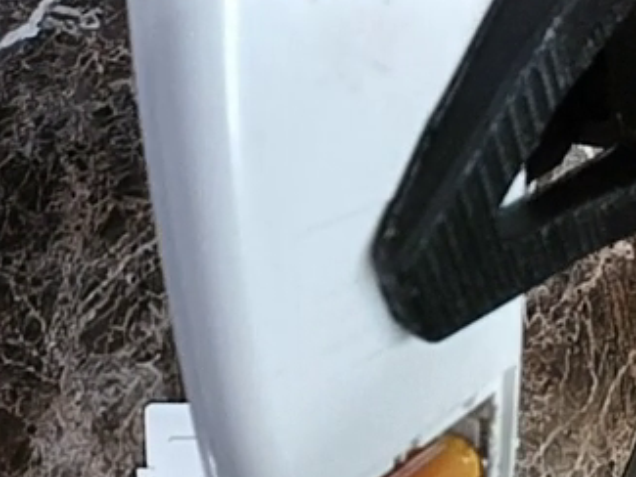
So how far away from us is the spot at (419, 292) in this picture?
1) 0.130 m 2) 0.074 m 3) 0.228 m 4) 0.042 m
2
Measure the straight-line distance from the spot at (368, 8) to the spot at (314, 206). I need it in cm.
2.1 cm
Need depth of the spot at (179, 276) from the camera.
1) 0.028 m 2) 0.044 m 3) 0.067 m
3
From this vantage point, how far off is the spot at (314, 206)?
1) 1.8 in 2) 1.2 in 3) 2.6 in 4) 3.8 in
3
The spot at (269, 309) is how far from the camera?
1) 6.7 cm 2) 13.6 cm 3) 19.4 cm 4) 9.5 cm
1
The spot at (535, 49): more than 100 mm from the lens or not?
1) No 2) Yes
1
